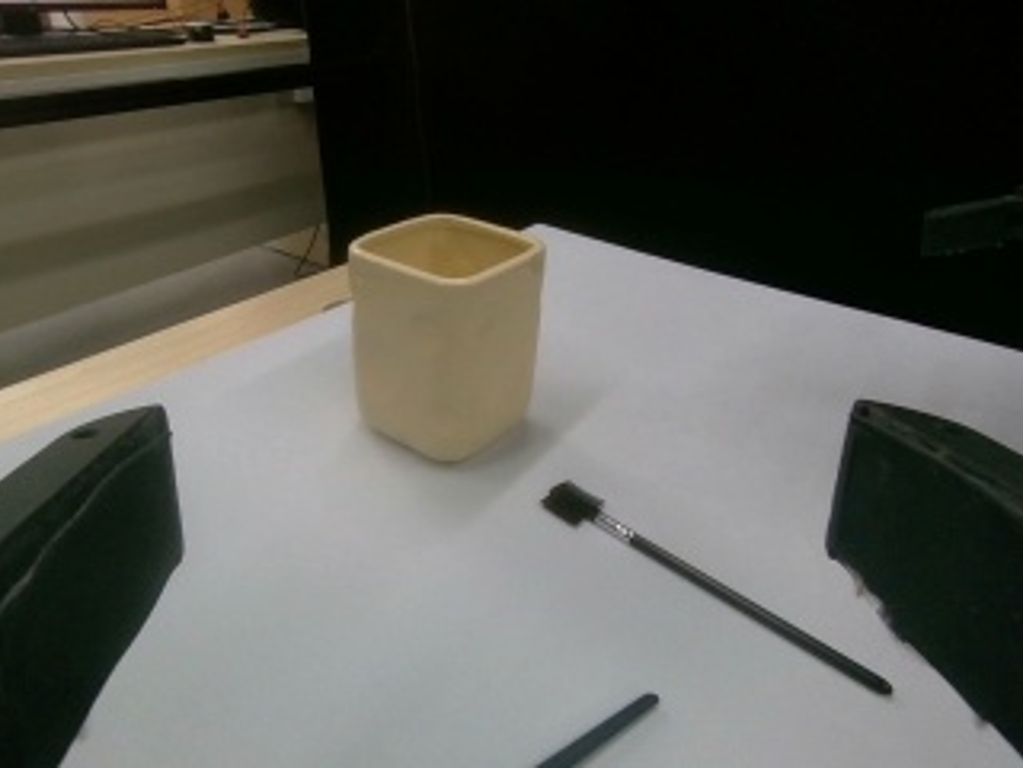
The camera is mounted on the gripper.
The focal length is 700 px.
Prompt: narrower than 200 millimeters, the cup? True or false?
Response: True.

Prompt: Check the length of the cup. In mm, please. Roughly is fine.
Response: 140 millimeters.

